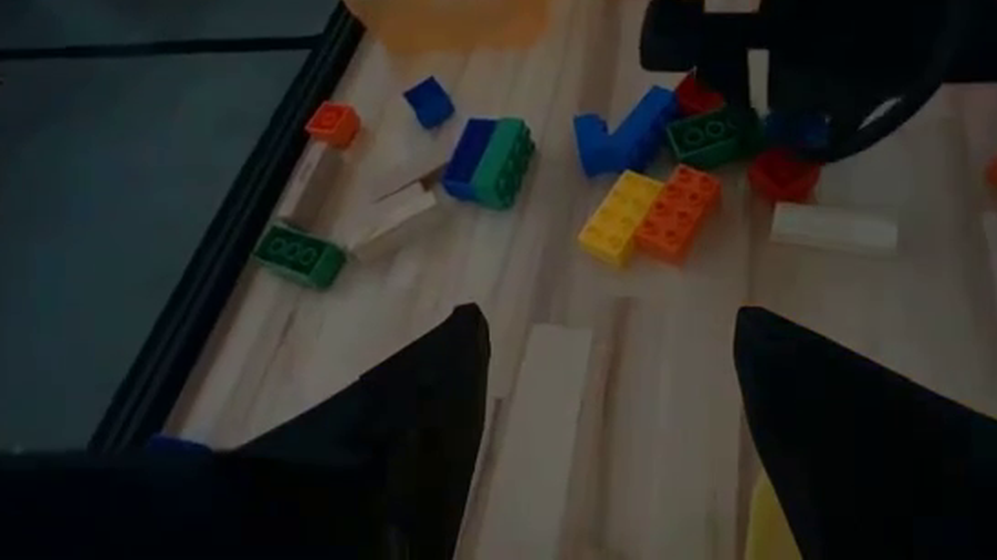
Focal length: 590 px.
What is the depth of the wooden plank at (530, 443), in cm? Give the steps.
True size: about 4.1 cm
Endpoints: (505, 439), (572, 450)
Size in pixels = sqrt((572 - 505)^2 + (450 - 439)^2) = 68 px
Distance from the camera = focal length * true size / size in pixels = 590 * 4.1 / 68 = 35.6 cm
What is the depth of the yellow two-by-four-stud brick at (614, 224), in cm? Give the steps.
True size: about 6.5 cm
Endpoints: (598, 258), (639, 176)
Size in pixels = sqrt((639 - 598)^2 + (258 - 176)^2) = 92 px
Distance from the camera = focal length * true size / size in pixels = 590 * 6.5 / 92 = 41.7 cm
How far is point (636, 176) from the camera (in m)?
0.412
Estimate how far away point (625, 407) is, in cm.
35.0
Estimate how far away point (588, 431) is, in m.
0.348
